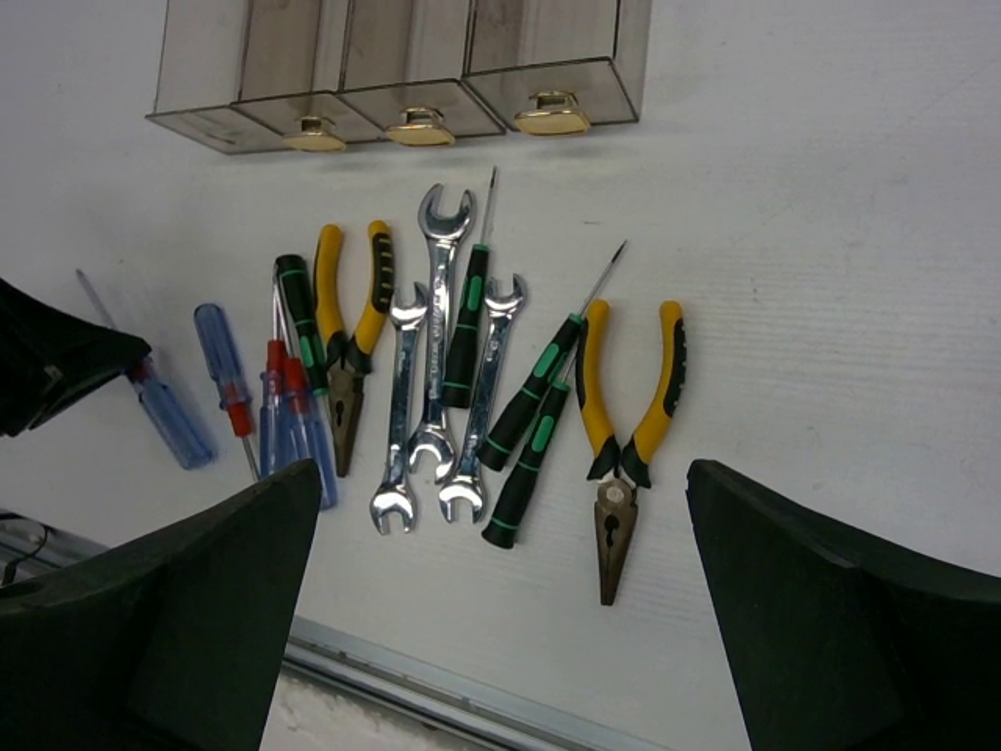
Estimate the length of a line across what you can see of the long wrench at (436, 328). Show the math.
Physical size ≈ 14.6 cm
Edges: (427, 452), (446, 216)
Size in pixels = √((446 - 427)² + (452 - 216)²) = 237 px
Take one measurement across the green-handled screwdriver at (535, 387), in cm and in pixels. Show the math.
Physical size ≈ 14.6 cm
Edges: (486, 466), (626, 246)
Size in pixels = √((626 - 486)² + (466 - 246)²) = 261 px
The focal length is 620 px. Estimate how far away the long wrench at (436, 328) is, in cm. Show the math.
Depth = focal length × physical size / size in pixels = 620 × 14.6 / 237 = 38.2 cm
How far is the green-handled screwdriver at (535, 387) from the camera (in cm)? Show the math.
Depth = focal length × physical size / size in pixels = 620 × 14.6 / 261 = 34.7 cm
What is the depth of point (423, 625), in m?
0.375
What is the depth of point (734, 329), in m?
0.313
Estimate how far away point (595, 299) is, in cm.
33.5
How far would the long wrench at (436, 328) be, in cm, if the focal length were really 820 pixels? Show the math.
Depth = focal length × physical size / size in pixels = 820 × 14.6 / 237 = 50.5 cm
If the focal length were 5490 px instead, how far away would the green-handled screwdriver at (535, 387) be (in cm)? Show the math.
Depth = focal length × physical size / size in pixels = 5490 × 14.6 / 261 = 307.1 cm
